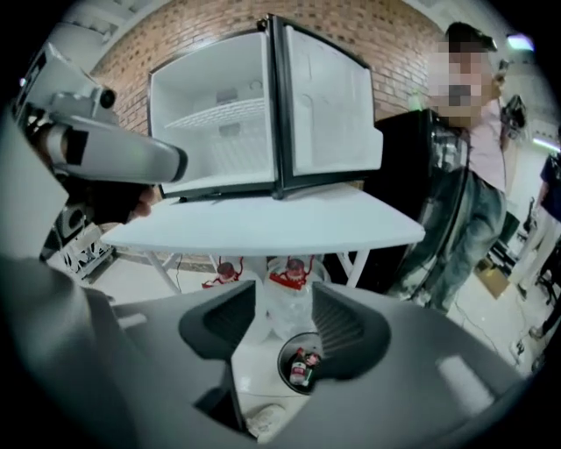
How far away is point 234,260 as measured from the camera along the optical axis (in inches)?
20.04

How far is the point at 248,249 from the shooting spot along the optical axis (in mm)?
176

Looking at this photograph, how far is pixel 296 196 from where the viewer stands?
35.3 cm

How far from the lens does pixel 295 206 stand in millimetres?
293

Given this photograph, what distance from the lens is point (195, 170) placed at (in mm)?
482

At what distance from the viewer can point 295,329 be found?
44.0 cm

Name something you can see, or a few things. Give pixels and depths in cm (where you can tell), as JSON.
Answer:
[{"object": "fridge", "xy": [228, 123], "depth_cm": 43.5}, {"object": "table", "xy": [263, 224], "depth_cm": 23.2}, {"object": "bin", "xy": [288, 349]}]

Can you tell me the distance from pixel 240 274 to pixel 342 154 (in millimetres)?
543

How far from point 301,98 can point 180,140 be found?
45.6cm

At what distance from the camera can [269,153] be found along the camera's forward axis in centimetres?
31.5

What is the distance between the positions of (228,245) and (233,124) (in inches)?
19.74

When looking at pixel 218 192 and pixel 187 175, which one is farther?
pixel 187 175

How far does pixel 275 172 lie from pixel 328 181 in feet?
0.498

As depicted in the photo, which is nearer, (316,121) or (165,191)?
(316,121)

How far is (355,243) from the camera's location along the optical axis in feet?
0.557

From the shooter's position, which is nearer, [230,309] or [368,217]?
[230,309]

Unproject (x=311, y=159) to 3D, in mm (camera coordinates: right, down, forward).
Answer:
(60, -121, 247)

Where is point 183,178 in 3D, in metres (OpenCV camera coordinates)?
(-0.369, -0.156, 0.421)
